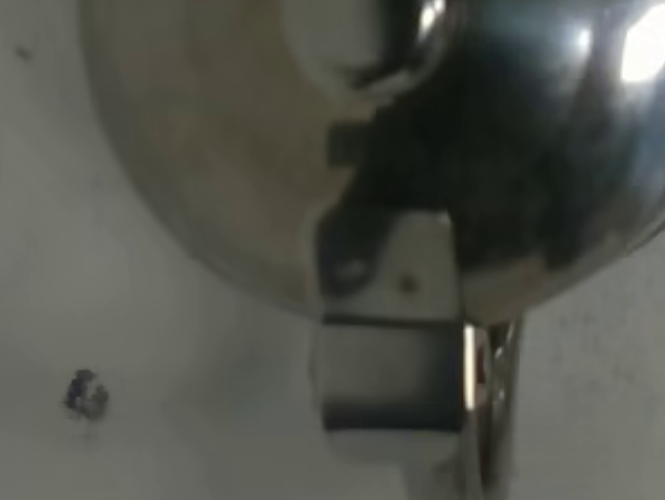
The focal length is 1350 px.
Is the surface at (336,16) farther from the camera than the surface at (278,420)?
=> no
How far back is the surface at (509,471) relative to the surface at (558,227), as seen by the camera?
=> 95 mm
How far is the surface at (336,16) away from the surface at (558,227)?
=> 34 mm
